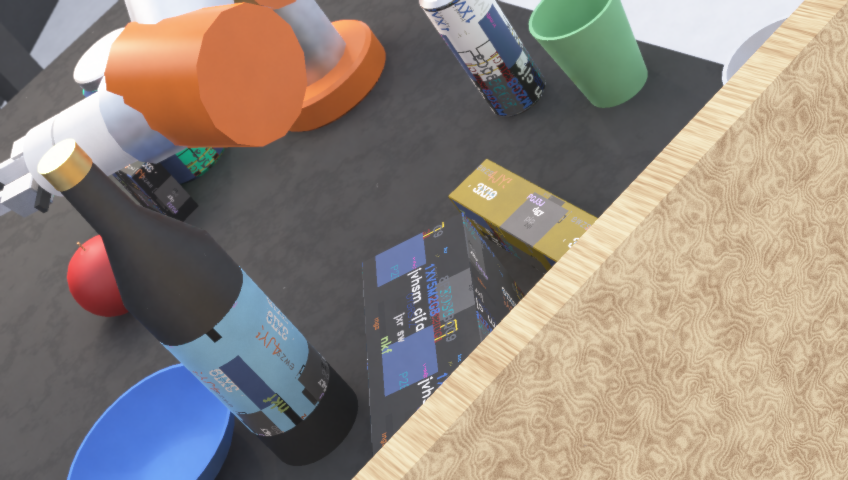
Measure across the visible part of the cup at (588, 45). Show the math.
Physical span ≈ 6.5 cm
Opposite edges: (562, 69), (625, 15)
Span in pixels = √((625 − 562)² + (69 − 15)²) = 83 px
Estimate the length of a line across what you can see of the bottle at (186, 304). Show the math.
Physical span ≈ 7.5 cm
Opposite edges: (155, 336), (232, 259)
Span in pixels = √((232 − 155)² + (336 − 259)²) = 109 px
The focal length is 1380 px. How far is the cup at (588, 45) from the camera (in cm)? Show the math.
Depth = focal length × physical span ÷ span in pixels = 1380 × 6.5 ÷ 83 = 108.1 cm
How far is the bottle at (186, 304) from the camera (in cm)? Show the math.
Depth = focal length × physical span ÷ span in pixels = 1380 × 7.5 ÷ 109 = 95.0 cm
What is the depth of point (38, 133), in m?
1.040
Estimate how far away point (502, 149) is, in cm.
116.3
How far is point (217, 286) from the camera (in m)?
0.929
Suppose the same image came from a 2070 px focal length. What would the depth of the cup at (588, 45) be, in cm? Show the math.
Depth = focal length × physical span ÷ span in pixels = 2070 × 6.5 ÷ 83 = 162.1 cm
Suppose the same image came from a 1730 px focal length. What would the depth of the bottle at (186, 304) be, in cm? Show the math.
Depth = focal length × physical span ÷ span in pixels = 1730 × 7.5 ÷ 109 = 119.0 cm
